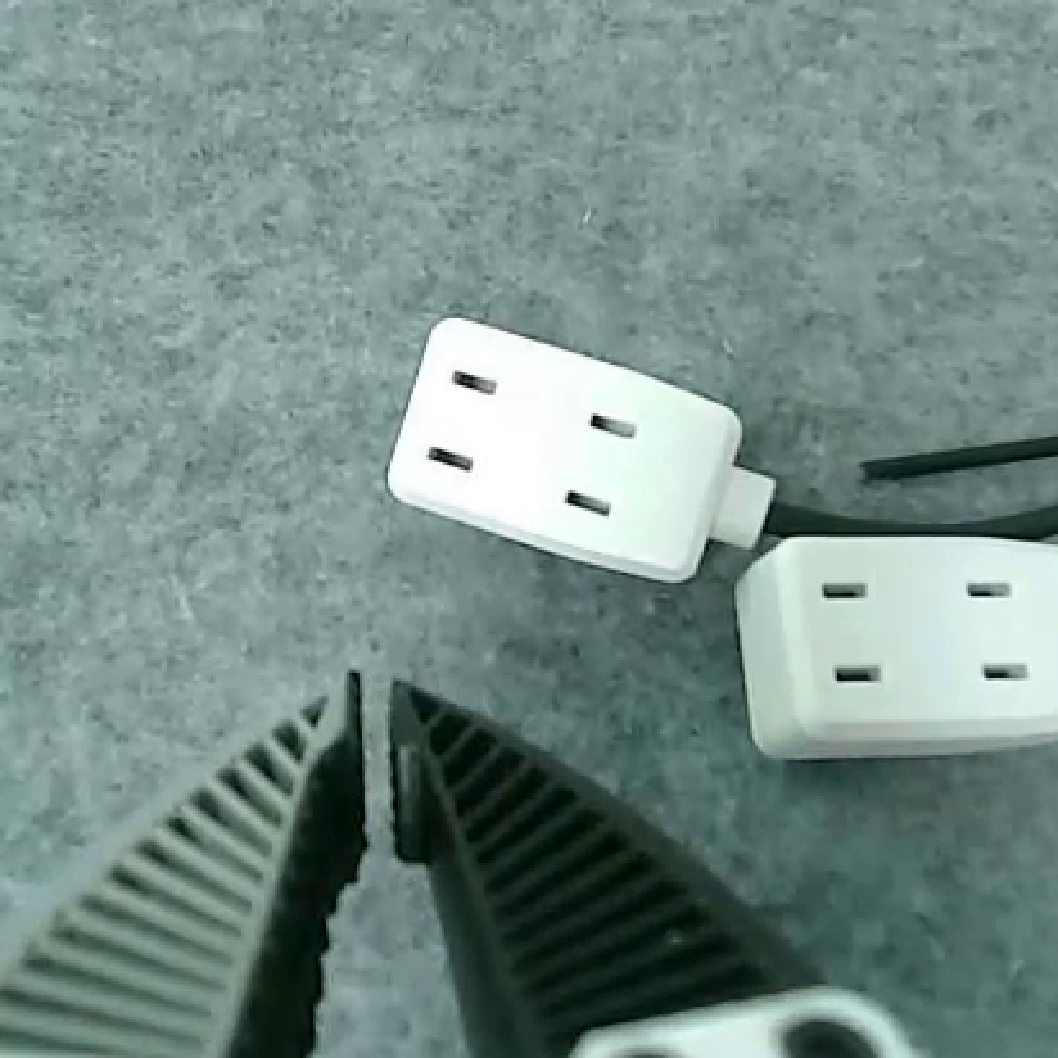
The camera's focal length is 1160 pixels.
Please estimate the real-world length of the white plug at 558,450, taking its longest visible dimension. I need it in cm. Roughly 6 cm.
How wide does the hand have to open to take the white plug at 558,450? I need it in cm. Something like 3 cm.
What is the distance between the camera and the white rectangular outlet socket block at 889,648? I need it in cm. It's roughly 16 cm from the lens.
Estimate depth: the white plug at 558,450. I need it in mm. About 171 mm from the camera.
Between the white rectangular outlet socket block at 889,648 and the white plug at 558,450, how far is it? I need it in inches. Straight line: 2 in.
